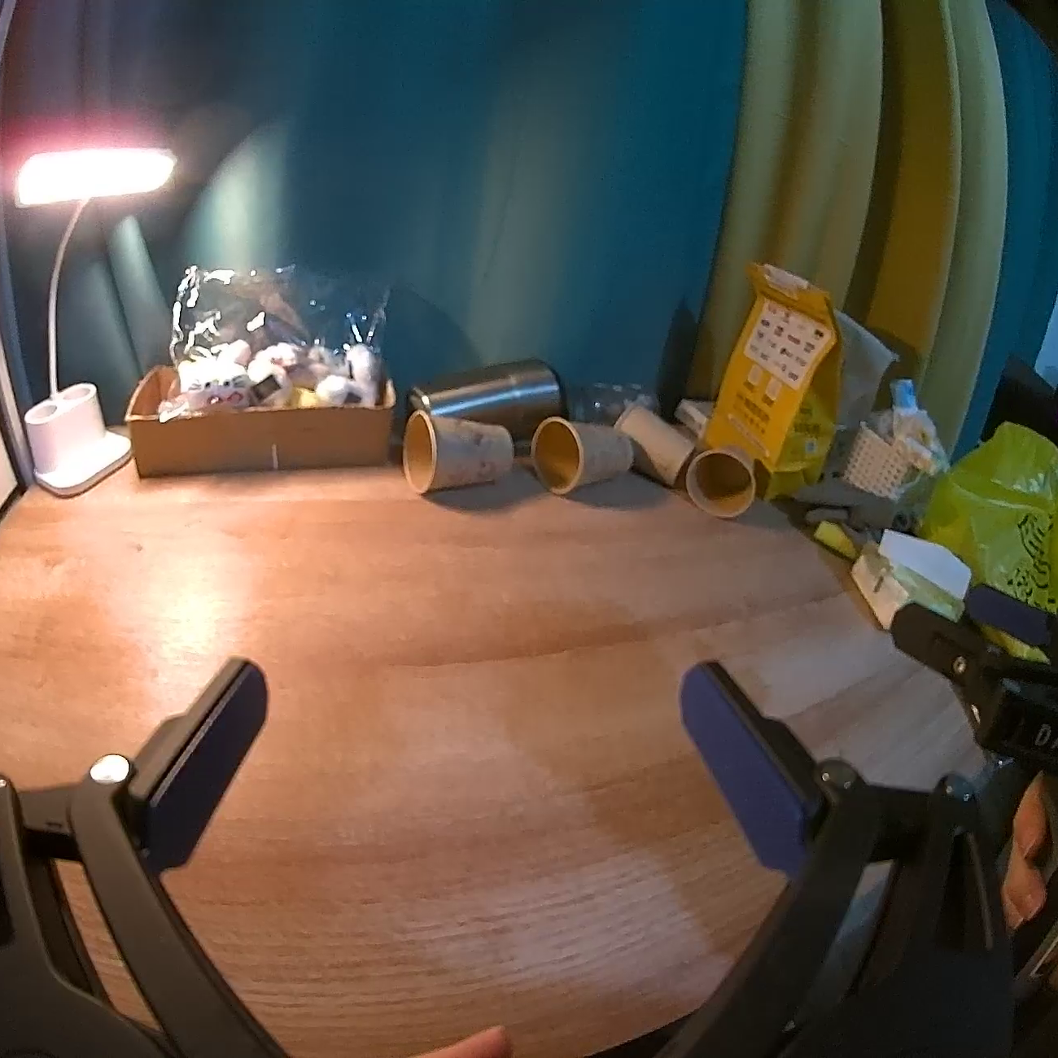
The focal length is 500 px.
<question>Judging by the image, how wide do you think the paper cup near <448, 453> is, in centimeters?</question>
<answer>The paper cup near <448, 453>: about 6.1 cm.</answer>
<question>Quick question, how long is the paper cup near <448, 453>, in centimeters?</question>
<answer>I'd guess 10.2 cm.</answer>
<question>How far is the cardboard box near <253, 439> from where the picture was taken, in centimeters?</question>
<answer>Maybe 41.5 cm.</answer>
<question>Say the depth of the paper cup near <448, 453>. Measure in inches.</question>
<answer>It's roughly 16.4 in from the lens.</answer>
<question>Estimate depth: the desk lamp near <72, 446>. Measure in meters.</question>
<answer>Roughly 0.371 m from the viewpoint.</answer>
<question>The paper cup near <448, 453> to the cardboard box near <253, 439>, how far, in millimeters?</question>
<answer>It's about 178 mm.</answer>
